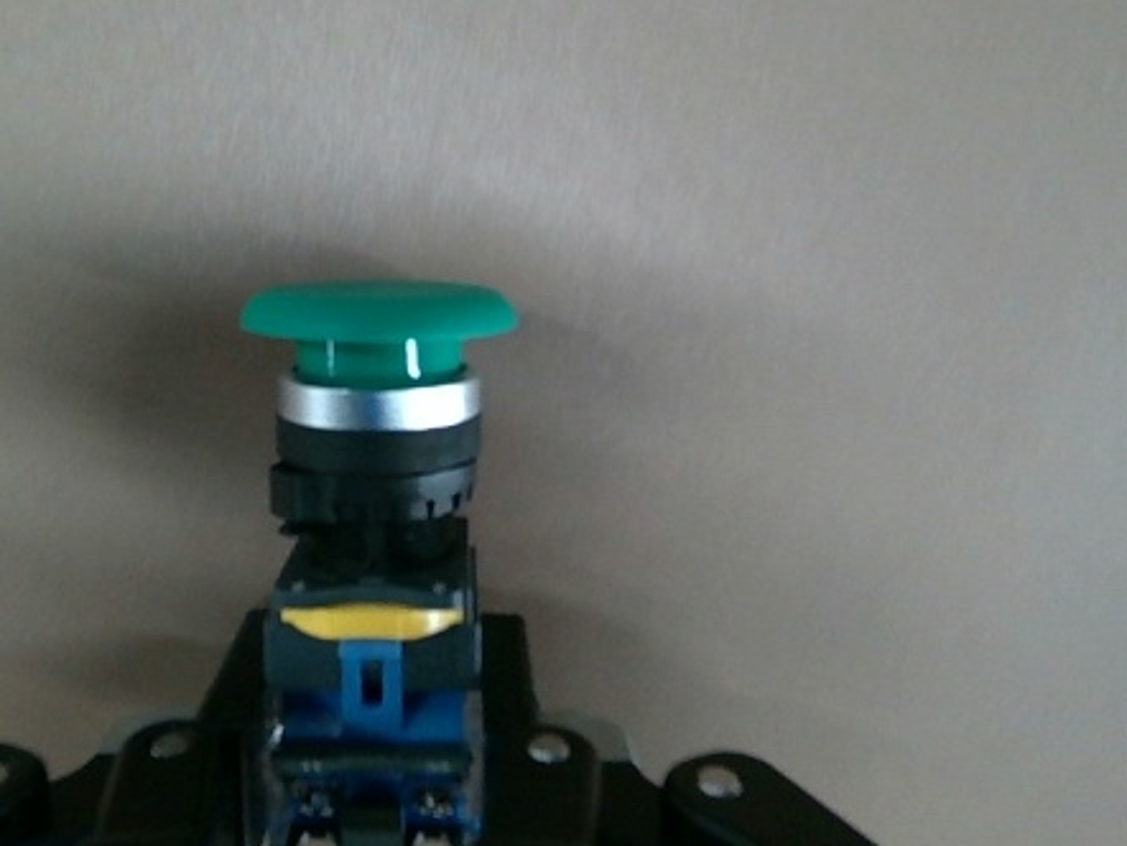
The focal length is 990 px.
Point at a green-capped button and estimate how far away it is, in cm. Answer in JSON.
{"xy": [360, 332], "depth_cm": 12.7}
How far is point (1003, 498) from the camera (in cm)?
17.0
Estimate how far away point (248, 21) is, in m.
0.155
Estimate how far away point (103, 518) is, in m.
0.160
